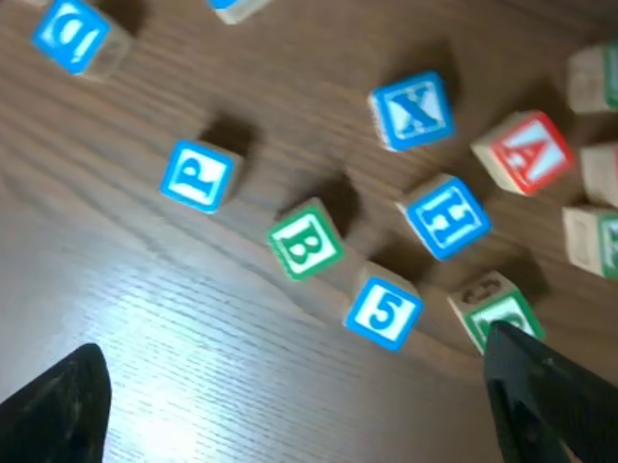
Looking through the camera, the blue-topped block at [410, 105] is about 22.0 cm away.
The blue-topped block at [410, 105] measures 3.5 cm across.
